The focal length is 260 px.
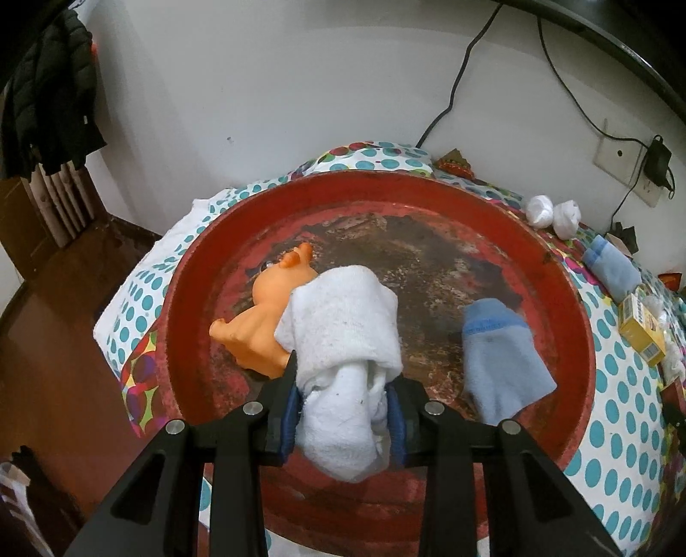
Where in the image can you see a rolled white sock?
(343, 326)

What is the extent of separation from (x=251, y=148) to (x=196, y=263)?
46.7 cm

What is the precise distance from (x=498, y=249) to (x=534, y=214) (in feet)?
0.32

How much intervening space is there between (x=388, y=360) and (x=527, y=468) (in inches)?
2.43

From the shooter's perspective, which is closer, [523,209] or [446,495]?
[446,495]

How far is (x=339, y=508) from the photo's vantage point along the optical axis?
0.10 m

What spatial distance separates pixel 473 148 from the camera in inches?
13.37

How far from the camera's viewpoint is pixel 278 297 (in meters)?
0.14

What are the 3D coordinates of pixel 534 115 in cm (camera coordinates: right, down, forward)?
(28.3, -26.0, 24.5)

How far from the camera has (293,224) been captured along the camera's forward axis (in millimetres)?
263

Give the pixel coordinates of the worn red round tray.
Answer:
(579, 326)

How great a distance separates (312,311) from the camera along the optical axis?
10.3 cm

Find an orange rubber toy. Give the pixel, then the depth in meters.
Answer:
(261, 316), 0.133 meters

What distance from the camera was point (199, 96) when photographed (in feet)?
1.47

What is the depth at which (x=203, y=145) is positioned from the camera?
1.853 ft

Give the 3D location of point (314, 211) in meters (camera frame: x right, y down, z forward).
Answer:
(-0.030, -0.086, 0.276)

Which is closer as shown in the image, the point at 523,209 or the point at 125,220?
the point at 523,209

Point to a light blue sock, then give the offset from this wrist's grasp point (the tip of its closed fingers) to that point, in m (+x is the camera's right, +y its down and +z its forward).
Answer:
(501,364), offset (0.091, 0.007, -0.003)

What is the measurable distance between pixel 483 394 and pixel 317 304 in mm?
108

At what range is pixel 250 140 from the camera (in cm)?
50.5
